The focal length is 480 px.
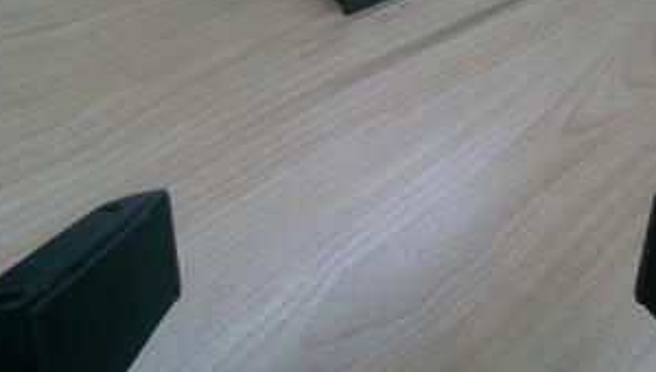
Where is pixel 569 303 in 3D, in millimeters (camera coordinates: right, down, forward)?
(72, 35, 137)

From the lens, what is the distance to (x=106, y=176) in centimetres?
17.1

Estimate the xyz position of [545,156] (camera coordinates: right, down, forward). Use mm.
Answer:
(82, -11, 172)

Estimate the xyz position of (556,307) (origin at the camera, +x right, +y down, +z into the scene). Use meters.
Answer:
(0.068, 0.036, 0.136)

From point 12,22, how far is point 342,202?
0.185m

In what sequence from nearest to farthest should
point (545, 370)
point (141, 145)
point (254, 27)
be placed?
point (545, 370)
point (141, 145)
point (254, 27)

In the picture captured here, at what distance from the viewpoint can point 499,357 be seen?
12.8cm

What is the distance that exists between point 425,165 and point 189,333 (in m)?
0.095

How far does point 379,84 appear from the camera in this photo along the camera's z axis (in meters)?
0.199

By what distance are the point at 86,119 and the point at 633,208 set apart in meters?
0.203

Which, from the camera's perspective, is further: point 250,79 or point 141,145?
point 250,79

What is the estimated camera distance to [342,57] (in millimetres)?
211

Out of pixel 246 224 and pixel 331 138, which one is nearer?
pixel 246 224

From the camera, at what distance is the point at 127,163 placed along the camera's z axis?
0.572 ft

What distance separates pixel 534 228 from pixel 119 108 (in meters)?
0.162

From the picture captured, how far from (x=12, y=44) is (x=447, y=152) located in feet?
0.640

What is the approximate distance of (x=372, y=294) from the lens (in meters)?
0.141

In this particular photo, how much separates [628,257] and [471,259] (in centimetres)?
5.1

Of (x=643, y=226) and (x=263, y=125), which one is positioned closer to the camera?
(x=643, y=226)

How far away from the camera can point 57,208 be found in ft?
0.533

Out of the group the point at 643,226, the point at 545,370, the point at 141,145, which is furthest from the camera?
the point at 141,145

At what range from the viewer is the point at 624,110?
0.187 metres

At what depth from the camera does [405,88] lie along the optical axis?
0.197 m
